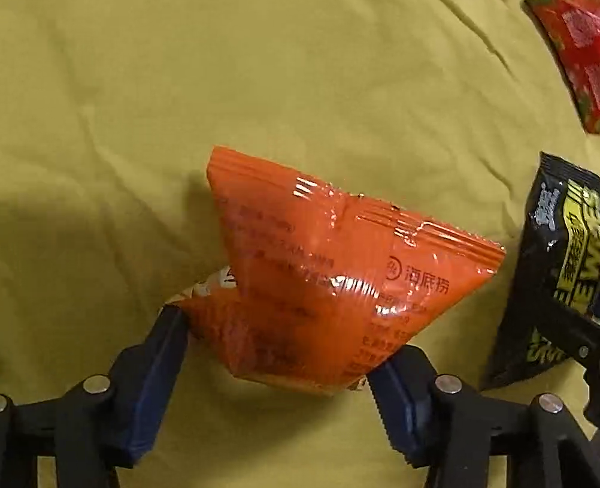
**I'd like the distance from the camera to pixel 359,396. Answer in mm.**
Depth: 120 mm.

**Locate an orange packet and estimate the distance from the camera (mm).**
326,262, 71 mm

**Depth comparison between the yellow cloth at 87,77 and pixel 476,455: which is farther?**
The yellow cloth at 87,77 sits farther back.

**For my depth test, please say which of pixel 551,332 and pixel 115,318 is the farther object.**
Pixel 551,332 is further.

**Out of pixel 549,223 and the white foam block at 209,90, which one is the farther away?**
I don't see any white foam block in this image.

